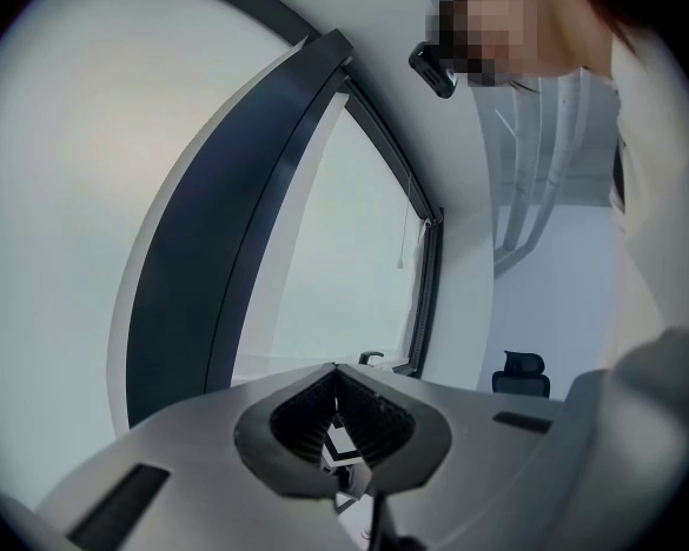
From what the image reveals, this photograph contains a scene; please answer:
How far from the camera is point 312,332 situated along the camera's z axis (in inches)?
14.97

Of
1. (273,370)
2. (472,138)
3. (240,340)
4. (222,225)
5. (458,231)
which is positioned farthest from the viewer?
(458,231)

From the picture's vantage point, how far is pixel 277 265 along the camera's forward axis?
1.009 ft

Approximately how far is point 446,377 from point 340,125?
3.396ft

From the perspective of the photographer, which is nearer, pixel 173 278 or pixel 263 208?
pixel 173 278

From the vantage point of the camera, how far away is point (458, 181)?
70.6 centimetres

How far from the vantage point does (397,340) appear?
73.9 cm

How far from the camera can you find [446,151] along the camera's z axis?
1.884ft

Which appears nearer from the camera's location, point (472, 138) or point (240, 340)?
point (240, 340)

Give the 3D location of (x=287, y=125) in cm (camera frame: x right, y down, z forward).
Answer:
(-7.7, -21.2, 19.7)

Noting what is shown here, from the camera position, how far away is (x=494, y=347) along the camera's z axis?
4.166 ft

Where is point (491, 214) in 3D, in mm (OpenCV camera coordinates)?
(756, -308, 745)

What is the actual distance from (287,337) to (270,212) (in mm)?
239

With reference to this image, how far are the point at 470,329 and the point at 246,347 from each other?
850 millimetres

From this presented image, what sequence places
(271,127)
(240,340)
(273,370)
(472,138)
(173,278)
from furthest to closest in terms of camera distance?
(472,138) > (273,370) > (240,340) > (271,127) > (173,278)

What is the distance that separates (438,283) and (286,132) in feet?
2.87

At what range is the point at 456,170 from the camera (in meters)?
0.65

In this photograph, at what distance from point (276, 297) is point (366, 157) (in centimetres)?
50.8

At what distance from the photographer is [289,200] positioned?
316 mm

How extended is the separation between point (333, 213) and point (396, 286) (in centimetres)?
40.6

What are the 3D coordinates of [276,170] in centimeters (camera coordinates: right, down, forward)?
(-8.8, -13.9, 20.2)

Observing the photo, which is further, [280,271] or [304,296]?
[304,296]

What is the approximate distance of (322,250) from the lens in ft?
1.28
